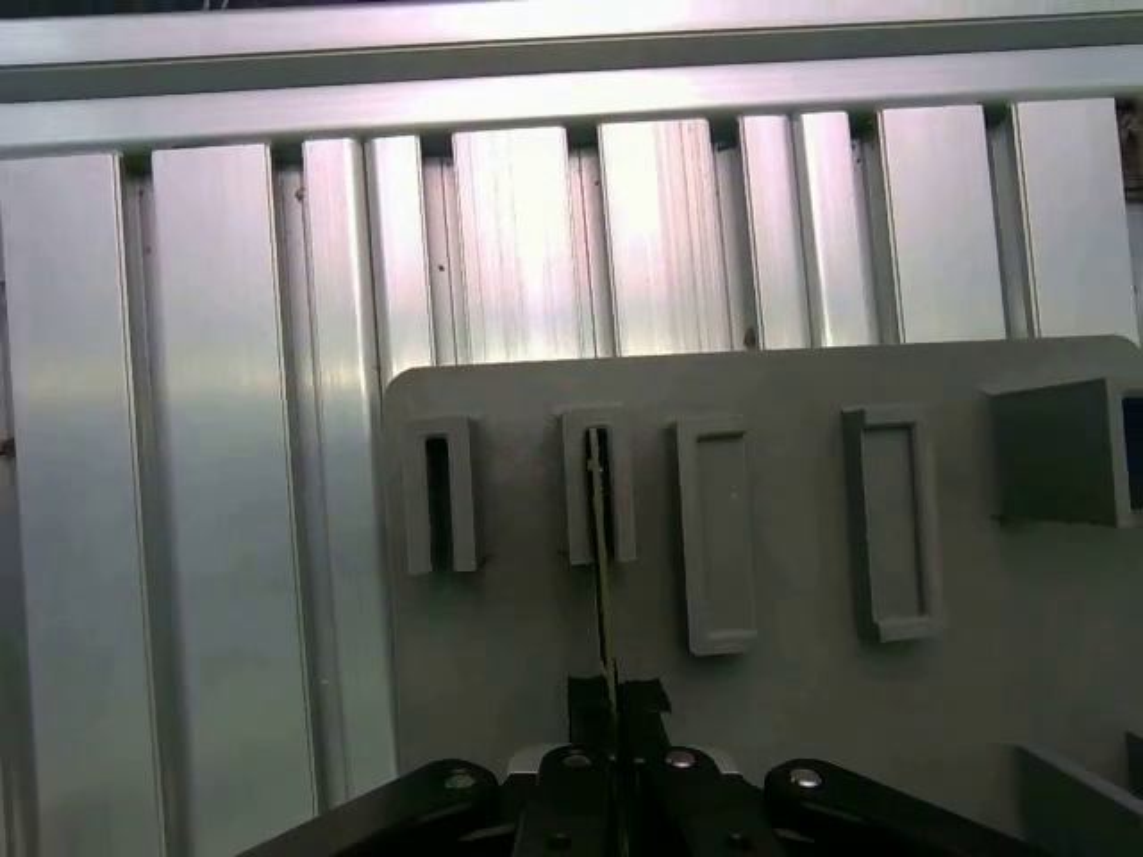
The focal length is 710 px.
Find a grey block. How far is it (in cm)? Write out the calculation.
Pixel: (890, 481)
Edges: (885, 405), (902, 639)
Size in the image = √((902 - 885)² + (639 - 405)²) = 235 px
Real size ≈ 5.8 cm
Depth = focal length × real size / size in the image = 710 × 5.8 / 235 = 17.5 cm
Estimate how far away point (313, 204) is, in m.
0.190
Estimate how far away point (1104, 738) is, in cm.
18.6
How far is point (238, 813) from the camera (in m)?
0.183
